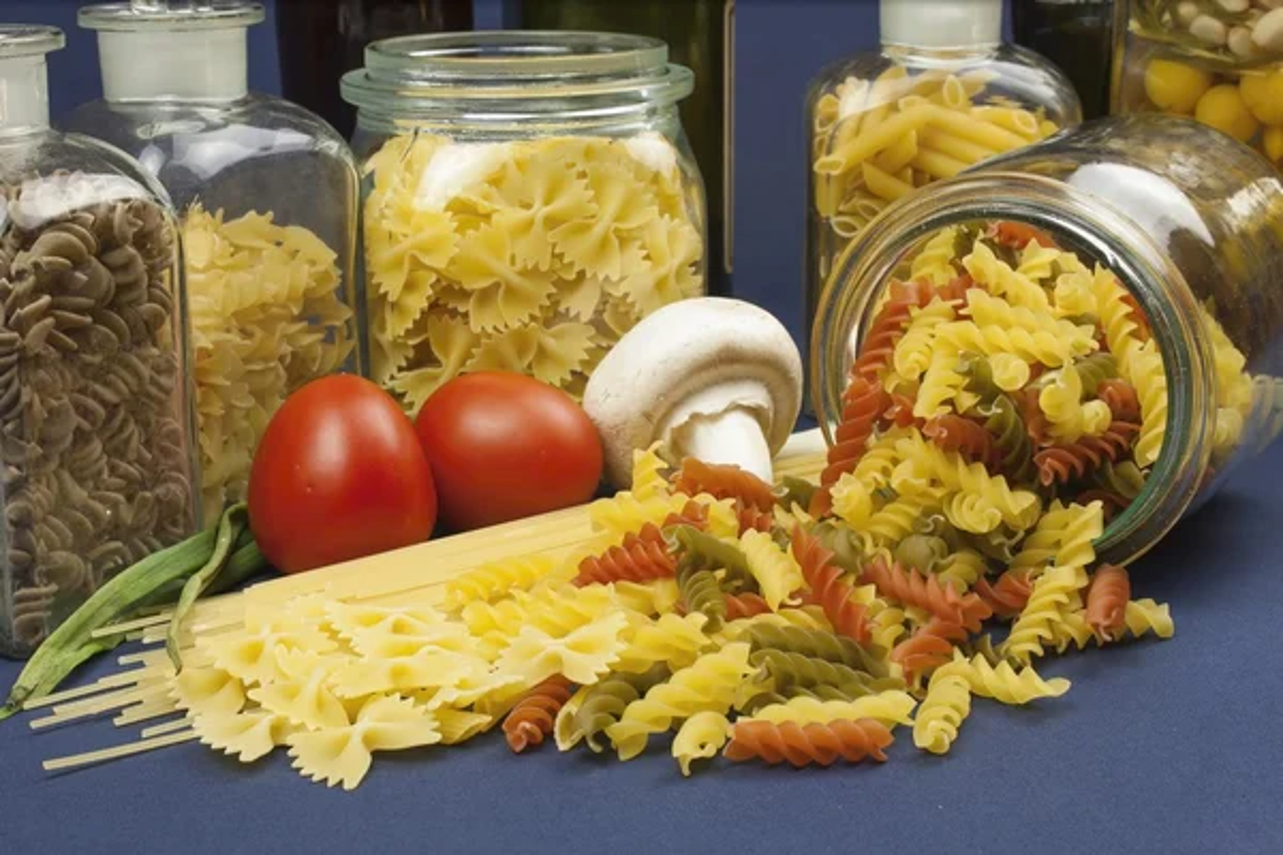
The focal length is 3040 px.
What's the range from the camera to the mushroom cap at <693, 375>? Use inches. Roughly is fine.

33 in

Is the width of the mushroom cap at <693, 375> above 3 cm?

yes

